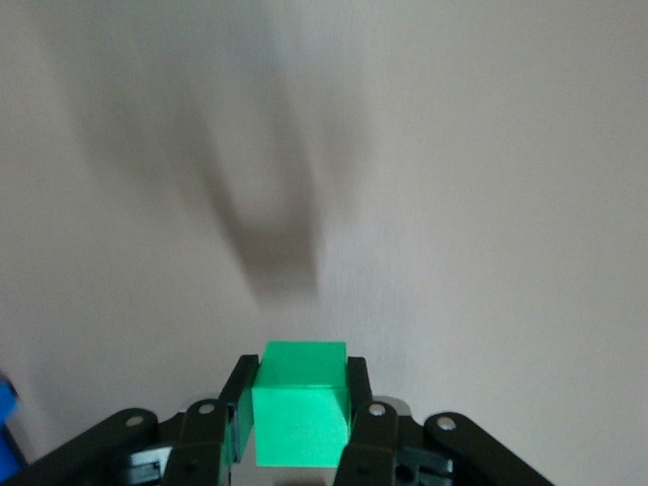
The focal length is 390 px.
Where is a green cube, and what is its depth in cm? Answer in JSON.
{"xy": [302, 416], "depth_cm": 13.9}
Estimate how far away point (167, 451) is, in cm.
10.4
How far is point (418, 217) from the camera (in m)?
0.212
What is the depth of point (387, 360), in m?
0.251
